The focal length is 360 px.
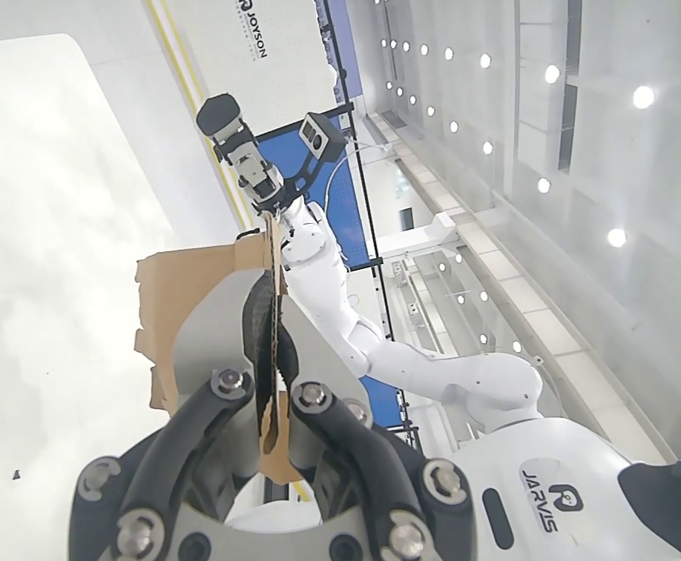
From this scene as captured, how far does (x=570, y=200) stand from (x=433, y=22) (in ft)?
13.525

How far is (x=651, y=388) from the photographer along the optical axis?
432.6 centimetres

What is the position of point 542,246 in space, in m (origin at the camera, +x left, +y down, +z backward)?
(-2.844, -0.476, -5.570)

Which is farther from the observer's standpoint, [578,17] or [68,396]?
[578,17]

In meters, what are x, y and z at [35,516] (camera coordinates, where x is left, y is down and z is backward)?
(0.283, 0.223, -0.264)

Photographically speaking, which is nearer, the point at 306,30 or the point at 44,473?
the point at 44,473

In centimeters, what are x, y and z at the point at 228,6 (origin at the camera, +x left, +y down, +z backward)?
(76.4, -192.9, -241.8)

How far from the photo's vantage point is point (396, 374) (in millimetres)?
724

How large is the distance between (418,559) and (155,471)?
0.160ft

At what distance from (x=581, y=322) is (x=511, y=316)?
880 mm

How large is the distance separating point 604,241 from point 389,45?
5669mm

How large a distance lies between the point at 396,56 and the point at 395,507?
8.959 meters

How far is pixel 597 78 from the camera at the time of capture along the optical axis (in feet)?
13.919

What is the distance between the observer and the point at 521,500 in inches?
16.89

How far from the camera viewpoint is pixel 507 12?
16.732 feet

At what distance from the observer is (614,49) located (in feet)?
12.987

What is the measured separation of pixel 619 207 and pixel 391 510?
5316 mm

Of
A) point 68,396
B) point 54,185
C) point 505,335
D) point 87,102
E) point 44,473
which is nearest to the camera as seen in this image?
point 44,473

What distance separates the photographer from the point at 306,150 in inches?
119.01

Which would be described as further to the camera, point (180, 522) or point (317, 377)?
point (317, 377)

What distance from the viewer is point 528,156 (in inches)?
215.34

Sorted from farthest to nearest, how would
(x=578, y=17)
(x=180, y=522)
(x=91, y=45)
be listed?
(x=578, y=17) → (x=91, y=45) → (x=180, y=522)

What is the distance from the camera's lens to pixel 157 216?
0.638m
